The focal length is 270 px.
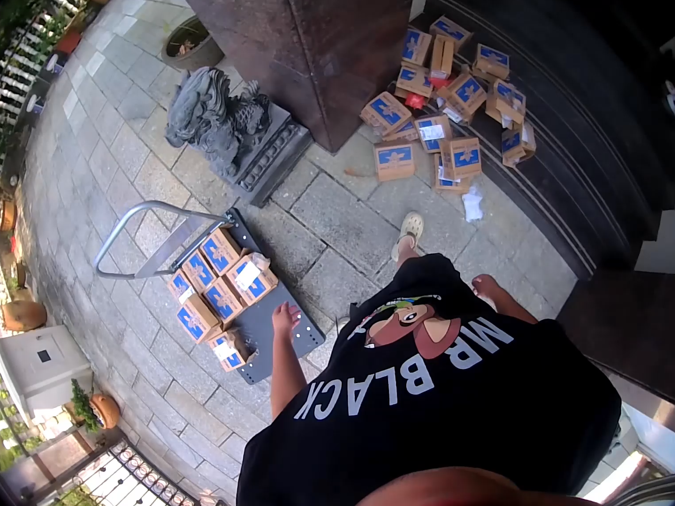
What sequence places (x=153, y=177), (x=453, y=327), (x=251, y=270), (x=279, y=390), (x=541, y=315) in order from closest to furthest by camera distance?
(x=453, y=327), (x=279, y=390), (x=251, y=270), (x=541, y=315), (x=153, y=177)

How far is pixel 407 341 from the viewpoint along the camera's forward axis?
312mm

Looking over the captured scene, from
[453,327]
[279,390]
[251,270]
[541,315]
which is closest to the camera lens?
[453,327]

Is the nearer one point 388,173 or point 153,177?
point 388,173

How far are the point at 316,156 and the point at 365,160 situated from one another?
0.29m

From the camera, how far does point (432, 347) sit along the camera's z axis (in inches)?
10.77

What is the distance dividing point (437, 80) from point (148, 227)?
6.935ft

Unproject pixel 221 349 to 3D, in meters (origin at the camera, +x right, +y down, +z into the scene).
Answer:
(-0.621, 0.518, 1.305)

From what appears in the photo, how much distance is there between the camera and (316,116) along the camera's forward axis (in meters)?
1.06

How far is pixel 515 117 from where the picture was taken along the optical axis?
1.05 meters

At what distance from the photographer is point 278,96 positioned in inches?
44.17

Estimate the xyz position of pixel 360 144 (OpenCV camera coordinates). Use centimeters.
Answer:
(13.2, -63.3, 151.2)

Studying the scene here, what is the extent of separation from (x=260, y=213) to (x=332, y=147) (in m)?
0.57

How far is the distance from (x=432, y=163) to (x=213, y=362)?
188.0cm

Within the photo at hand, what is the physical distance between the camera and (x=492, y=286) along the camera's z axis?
625 millimetres

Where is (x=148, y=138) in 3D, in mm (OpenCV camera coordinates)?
(-1524, -900, 1656)

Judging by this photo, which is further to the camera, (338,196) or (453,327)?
(338,196)

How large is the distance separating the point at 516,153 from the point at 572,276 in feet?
3.31

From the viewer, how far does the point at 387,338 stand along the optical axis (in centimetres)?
34.1

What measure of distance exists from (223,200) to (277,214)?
37.6 cm

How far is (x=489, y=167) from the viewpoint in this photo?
1368mm

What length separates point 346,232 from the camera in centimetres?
152.4
